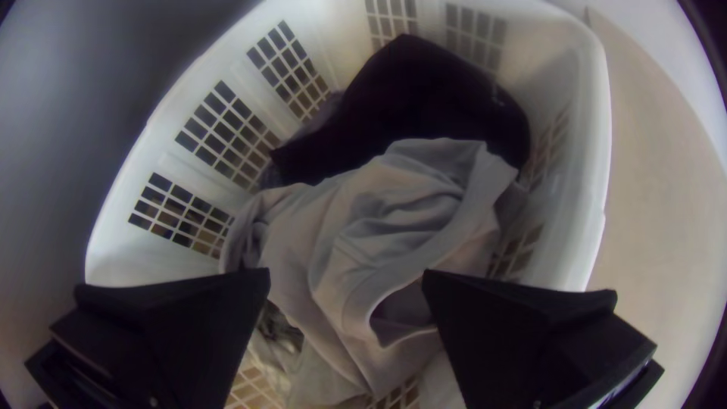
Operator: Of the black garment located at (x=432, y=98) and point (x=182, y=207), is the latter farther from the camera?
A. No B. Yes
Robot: B.
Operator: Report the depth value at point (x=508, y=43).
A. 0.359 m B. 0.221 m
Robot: B.
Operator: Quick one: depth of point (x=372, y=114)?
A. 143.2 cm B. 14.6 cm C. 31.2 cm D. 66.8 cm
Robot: C.
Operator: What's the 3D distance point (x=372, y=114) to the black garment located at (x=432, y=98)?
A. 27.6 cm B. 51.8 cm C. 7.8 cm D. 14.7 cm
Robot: C.
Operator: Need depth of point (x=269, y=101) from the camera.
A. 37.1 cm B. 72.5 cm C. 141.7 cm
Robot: A.
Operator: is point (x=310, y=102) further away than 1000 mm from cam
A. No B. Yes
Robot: A.
